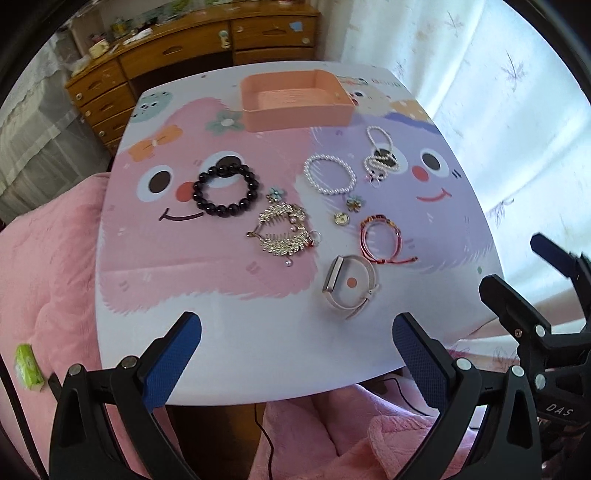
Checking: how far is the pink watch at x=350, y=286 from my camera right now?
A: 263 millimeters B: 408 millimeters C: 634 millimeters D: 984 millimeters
A
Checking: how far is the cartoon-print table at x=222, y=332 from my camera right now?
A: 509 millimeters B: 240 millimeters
B
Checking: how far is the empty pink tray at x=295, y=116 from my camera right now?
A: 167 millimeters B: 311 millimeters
B
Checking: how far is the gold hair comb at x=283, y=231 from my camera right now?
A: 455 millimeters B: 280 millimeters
B
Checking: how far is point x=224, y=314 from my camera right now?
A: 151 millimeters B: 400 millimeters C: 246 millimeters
C
